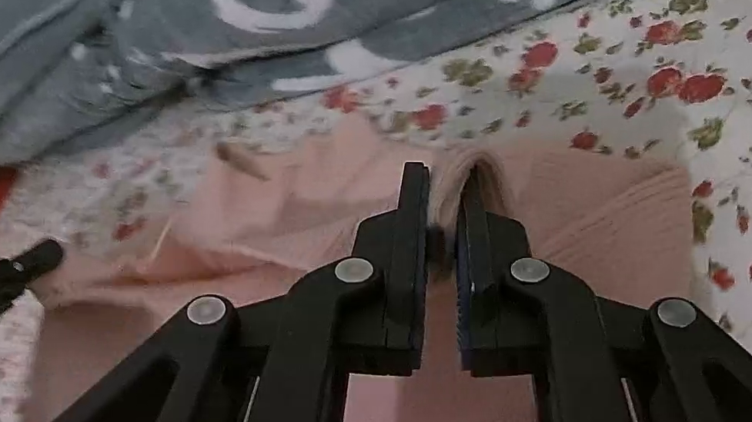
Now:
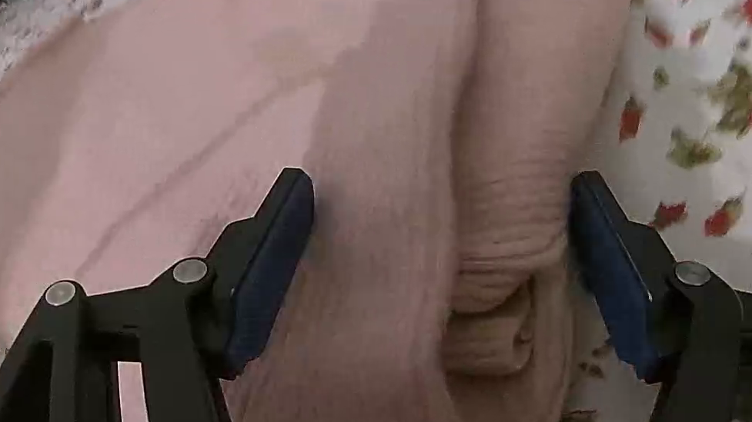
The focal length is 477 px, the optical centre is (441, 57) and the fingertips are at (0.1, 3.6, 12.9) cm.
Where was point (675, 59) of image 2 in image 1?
[737, 301]
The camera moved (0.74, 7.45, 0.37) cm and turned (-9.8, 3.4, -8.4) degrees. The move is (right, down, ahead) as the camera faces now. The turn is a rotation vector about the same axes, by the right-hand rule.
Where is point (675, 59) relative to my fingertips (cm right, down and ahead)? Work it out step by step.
Match in image 1: (737, 301)
Lens distortion: too large to triangulate
Estimated depth ≈ 14.0 cm
Right of the camera ≈ 7.5 cm
Down from the camera ≈ 0.1 cm
From the fingertips = (right, down, depth) − fingertips = (7.5, 0.1, 14.0) − (0.1, 3.6, 12.9) = (7.4, -3.5, 1.1) cm
Between the fingers? no
